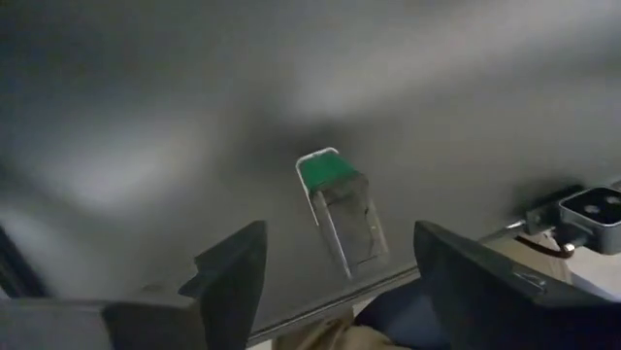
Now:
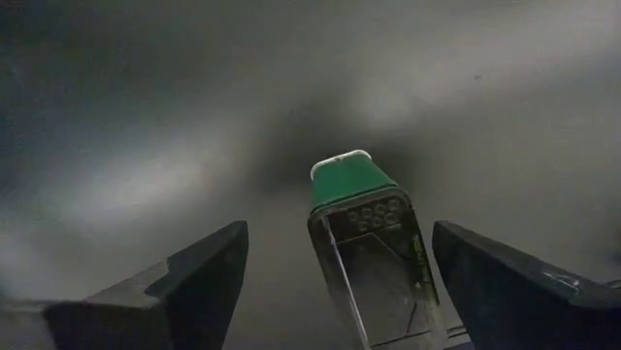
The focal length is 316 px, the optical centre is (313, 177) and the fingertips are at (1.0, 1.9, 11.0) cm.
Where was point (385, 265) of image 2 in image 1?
[355, 217]
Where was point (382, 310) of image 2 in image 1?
[354, 244]
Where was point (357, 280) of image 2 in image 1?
[339, 227]
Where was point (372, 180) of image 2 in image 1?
[344, 169]
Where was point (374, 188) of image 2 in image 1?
[346, 173]
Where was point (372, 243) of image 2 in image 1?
[347, 204]
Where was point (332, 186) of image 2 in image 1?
[318, 173]
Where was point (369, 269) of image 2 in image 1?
[346, 220]
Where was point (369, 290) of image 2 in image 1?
[346, 231]
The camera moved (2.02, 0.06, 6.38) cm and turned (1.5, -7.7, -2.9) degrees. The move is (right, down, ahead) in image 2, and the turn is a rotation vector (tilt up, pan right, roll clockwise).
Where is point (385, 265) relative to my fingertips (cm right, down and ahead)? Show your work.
Match in image 1: (355, 217)
Lens distortion: small
Corrected for the turn = (355, 217) rotated by (-1.5, 7.7, 2.9) degrees = (397, 230)
Disparity in y = 230 - 265 = -35 px
Pixels from centre = 230 - 177 = 53 px
Depth = (focal length × move down - pixels from centre × move ahead) / disparity = (316 × 0.06 - 53 × 6.38) / (-35) = (18.96 - 338.14) / (-35) = -319.18 / (-35) = 9.1 cm
Right of the camera = (x - centre x) × depth / focal length = (385 - 313) × 9.1 / 316 = 2.1 cm
Down from the camera = (y - centre y) × depth / focal length = (265 - 177) × 9.1 / 316 = 2.5 cm
Offset = (right, down, depth) - fingertips = (2.1, 2.5, 9.1) - (1.0, 1.9, 11.0) = (1.1, 0.6, -1.9) cm
Between the fingers? yes
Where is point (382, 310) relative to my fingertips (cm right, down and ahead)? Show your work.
Match in image 1: (354, 244)
Lens distortion: small
Corrected for the turn = (354, 244) rotated by (-1.5, 7.7, 2.9) degrees = (395, 258)
Disparity in y = 258 - 310 = -52 px
Pixels from centre = 258 - 177 = 81 px
Depth = (focal length × move down - pixels from centre × move ahead) / disparity = (316 × 0.06 - 81 × 6.38) / (-52) = (18.96 - 516.78) / (-52) = -497.82 / (-52) = 9.6 cm
Right of the camera = (x - centre x) × depth / focal length = (382 - 313) × 9.6 / 316 = 2.1 cm
Down from the camera = (y - centre y) × depth / focal length = (310 - 177) × 9.6 / 316 = 4.0 cm
Offset = (right, down, depth) - fingertips = (2.1, 4.0, 9.6) - (1.0, 1.9, 11.0) = (1.1, 2.1, -1.4) cm
Between the fingers? maybe
